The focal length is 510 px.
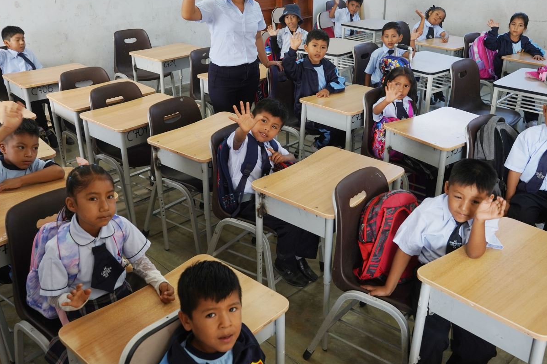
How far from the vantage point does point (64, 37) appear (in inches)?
210

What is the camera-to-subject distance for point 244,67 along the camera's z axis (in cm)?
353

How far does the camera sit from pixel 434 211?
1901 mm

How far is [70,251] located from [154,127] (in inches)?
55.2

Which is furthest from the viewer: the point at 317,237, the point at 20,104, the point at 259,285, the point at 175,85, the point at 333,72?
the point at 175,85

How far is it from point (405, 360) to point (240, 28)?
7.77 feet

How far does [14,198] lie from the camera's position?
2.20m

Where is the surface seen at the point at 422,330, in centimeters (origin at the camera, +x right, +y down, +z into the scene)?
(50, 50, 174)

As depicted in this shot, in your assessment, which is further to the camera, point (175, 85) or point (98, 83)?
point (175, 85)

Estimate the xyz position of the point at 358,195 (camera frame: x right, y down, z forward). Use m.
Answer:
(0.34, 0.05, 2.02)

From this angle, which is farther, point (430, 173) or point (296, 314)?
point (430, 173)

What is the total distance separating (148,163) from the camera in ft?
10.9

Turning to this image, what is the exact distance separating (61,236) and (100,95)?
193cm

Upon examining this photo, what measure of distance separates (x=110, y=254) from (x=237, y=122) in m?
0.97

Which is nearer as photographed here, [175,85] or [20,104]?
[20,104]

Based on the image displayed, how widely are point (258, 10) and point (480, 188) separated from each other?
2281mm

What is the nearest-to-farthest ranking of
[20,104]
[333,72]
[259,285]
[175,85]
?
[259,285] → [20,104] → [333,72] → [175,85]

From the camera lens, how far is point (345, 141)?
12.2 feet

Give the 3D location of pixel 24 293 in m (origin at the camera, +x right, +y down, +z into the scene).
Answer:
(-0.92, 0.41, 1.93)

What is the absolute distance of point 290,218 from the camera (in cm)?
228

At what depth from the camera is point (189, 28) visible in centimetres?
638

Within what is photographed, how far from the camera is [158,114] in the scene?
3.04 metres

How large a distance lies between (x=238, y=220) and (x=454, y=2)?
6064 millimetres
